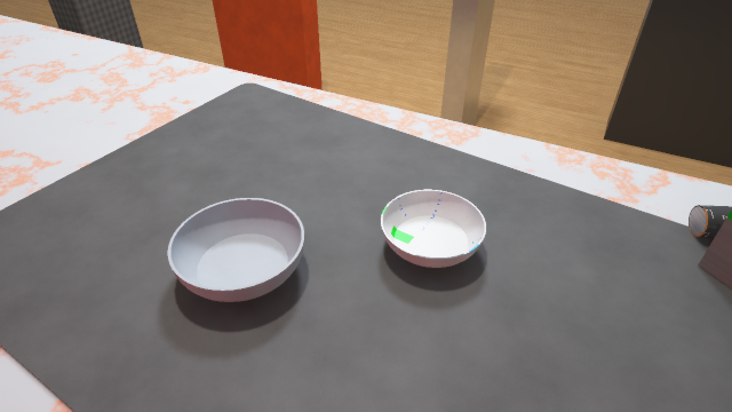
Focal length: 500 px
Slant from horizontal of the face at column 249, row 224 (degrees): 49
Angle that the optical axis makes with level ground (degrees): 39
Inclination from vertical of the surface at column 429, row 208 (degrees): 39
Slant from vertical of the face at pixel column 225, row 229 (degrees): 42
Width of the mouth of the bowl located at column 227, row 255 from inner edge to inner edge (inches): 4
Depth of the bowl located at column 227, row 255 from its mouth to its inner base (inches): 1
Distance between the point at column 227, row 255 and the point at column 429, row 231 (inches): 6
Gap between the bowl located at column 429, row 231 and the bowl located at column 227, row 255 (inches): 2
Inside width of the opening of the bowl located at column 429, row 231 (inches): 3
